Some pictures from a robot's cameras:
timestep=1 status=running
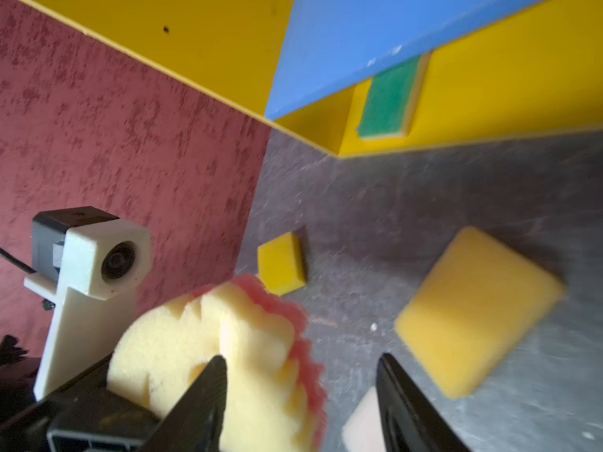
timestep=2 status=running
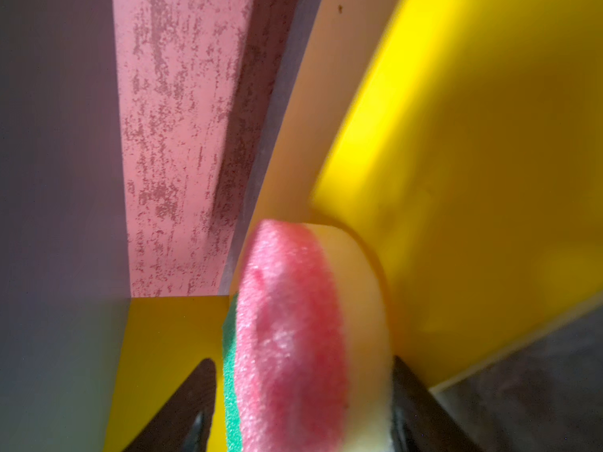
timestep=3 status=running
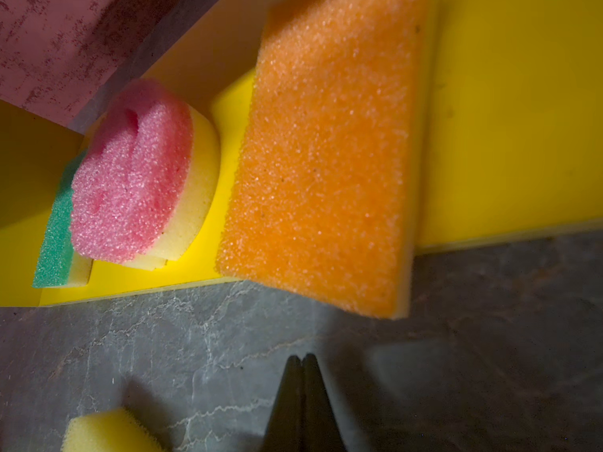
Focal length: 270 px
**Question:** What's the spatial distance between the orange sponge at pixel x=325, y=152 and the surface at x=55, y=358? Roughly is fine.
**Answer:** About 0.33 m, straight-line.

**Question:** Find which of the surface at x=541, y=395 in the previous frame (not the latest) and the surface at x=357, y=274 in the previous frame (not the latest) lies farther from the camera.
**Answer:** The farther one is the surface at x=357, y=274 in the previous frame (not the latest).

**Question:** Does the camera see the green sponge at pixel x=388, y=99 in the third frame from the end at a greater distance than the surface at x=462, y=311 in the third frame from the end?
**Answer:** Yes

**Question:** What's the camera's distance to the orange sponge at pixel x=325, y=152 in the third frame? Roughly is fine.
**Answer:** I'd say 0.09 m.

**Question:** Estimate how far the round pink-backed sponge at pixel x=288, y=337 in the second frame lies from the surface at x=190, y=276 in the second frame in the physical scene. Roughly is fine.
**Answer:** About 0.50 m apart.

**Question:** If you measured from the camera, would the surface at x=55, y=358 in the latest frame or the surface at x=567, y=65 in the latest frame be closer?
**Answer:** The nearer one is the surface at x=567, y=65 in the latest frame.

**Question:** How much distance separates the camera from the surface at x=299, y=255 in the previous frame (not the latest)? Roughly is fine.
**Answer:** The surface at x=299, y=255 in the previous frame (not the latest) sits about 0.10 m away.

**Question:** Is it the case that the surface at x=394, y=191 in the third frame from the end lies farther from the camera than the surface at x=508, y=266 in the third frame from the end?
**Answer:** Yes

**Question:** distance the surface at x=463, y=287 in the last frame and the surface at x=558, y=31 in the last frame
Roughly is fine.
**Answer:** It comes to 0.07 m.

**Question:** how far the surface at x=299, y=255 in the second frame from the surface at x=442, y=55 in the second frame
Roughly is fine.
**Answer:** Around 0.08 m, point to point.

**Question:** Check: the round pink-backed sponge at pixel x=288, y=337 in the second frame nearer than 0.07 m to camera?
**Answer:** No

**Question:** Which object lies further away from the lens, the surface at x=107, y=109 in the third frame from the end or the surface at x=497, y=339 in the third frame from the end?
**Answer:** The surface at x=107, y=109 in the third frame from the end is further away.

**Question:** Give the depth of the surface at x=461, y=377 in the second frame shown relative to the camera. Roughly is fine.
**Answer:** The depth is 0.08 m.

